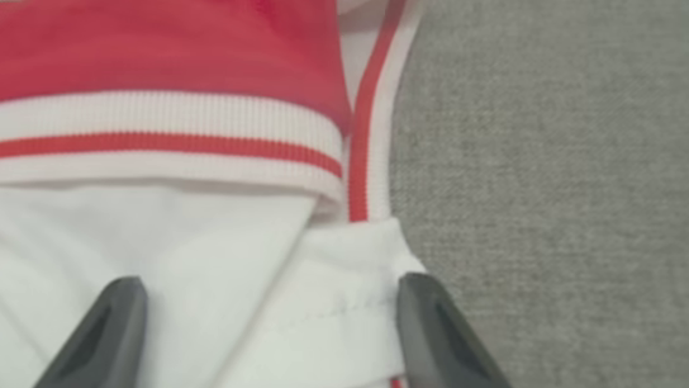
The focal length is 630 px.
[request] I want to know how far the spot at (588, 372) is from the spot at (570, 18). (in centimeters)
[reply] 8.3 cm.
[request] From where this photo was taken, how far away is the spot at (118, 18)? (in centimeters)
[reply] 11.9 cm.
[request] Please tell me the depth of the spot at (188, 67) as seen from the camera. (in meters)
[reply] 0.112 m.
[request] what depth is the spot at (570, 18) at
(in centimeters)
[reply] 14.7 cm.
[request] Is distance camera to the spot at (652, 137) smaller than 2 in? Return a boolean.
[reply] False
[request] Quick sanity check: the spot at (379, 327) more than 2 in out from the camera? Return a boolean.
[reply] True
